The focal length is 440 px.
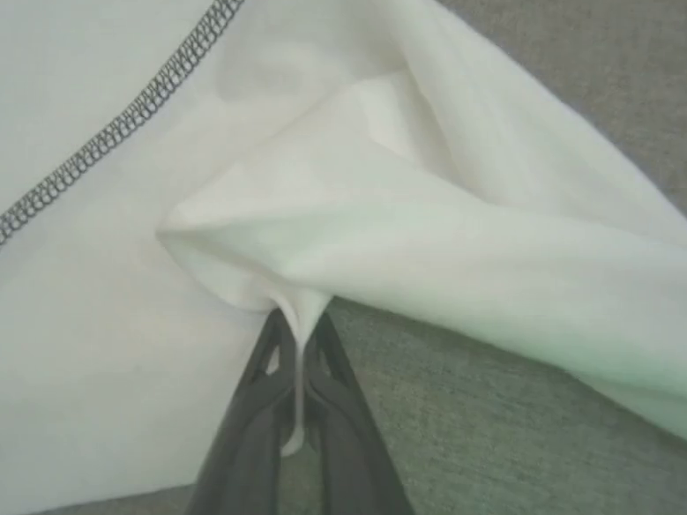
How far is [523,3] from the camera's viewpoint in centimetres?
14.9

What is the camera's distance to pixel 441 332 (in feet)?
0.340

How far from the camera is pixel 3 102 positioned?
12.6 centimetres

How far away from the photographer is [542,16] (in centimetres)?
14.7

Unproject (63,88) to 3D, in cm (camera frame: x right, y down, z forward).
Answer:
(-8.7, -5.3, 12.6)

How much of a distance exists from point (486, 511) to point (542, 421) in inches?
0.95

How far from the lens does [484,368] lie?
0.106 m

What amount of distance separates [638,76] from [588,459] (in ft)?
0.355

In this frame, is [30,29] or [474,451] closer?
[474,451]

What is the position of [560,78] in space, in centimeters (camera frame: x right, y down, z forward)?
(6.2, -5.2, 13.7)

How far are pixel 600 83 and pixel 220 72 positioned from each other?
109mm

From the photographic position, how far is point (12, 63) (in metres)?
0.130

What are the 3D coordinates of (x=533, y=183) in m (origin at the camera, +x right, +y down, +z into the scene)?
(0.042, -0.017, 0.106)

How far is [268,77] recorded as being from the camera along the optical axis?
11.7 cm

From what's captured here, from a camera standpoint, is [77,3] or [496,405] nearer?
[496,405]

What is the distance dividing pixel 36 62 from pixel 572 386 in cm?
17.9

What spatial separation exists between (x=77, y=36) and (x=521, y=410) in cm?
16.7

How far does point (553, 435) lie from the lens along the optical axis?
105 millimetres

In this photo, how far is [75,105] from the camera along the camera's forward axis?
122mm
